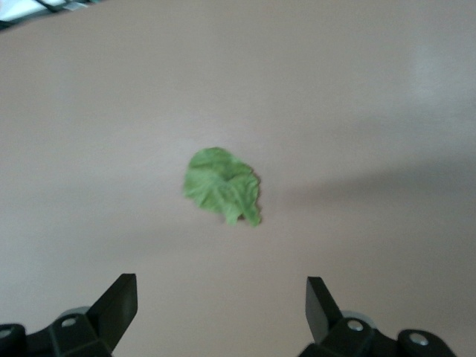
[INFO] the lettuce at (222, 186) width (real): 4.5 inches
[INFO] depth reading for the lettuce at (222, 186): 15.5 inches
